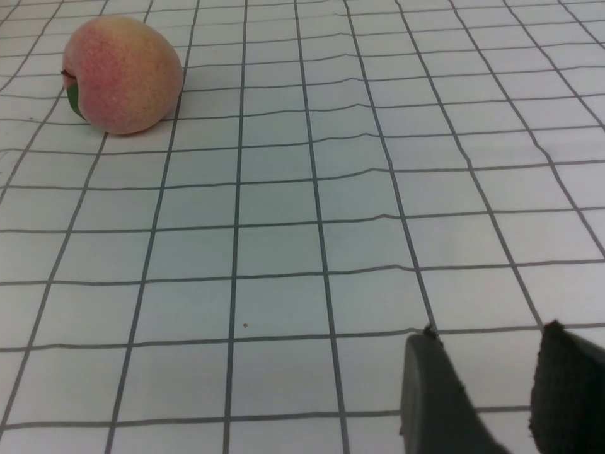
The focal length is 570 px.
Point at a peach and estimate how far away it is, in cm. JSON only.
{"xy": [122, 68], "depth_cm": 36.0}
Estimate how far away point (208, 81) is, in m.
0.458
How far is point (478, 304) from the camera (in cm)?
27.5
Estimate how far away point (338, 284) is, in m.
0.290
